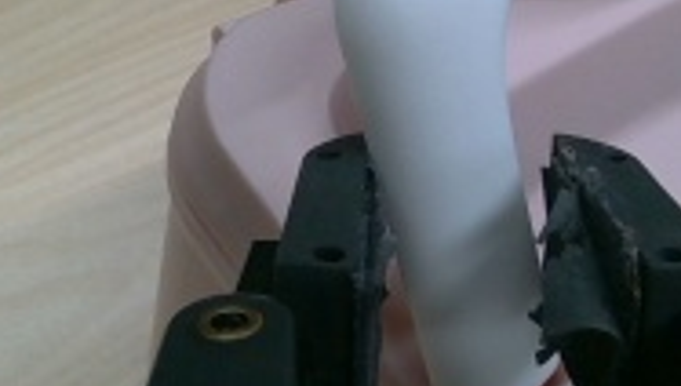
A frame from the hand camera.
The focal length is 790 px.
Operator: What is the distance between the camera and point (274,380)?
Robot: About 6.4 cm.
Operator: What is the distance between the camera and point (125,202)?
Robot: About 28.2 cm.
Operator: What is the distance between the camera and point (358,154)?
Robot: About 9.6 cm.
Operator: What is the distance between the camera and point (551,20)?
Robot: About 16.6 cm.
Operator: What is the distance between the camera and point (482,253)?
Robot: About 8.8 cm.
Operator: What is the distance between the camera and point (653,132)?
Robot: About 15.6 cm.
